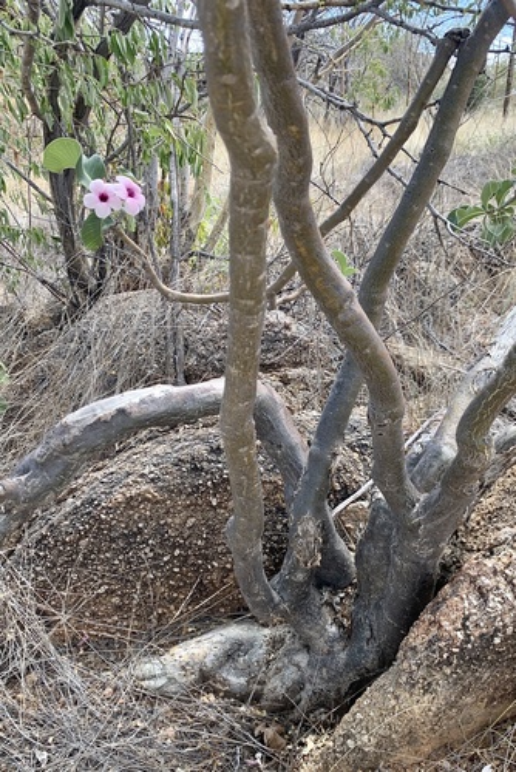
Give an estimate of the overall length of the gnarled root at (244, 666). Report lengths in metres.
It measures roughly 0.328 m.

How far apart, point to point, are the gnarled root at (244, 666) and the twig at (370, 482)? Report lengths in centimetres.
Somewhere around 36.7 cm.

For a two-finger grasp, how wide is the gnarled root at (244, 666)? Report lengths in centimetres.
Best guess: 12.5 cm.

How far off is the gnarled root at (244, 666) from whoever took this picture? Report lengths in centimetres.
Depth: 165.1 cm.

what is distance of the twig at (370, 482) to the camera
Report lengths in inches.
68.1 in, roughly.

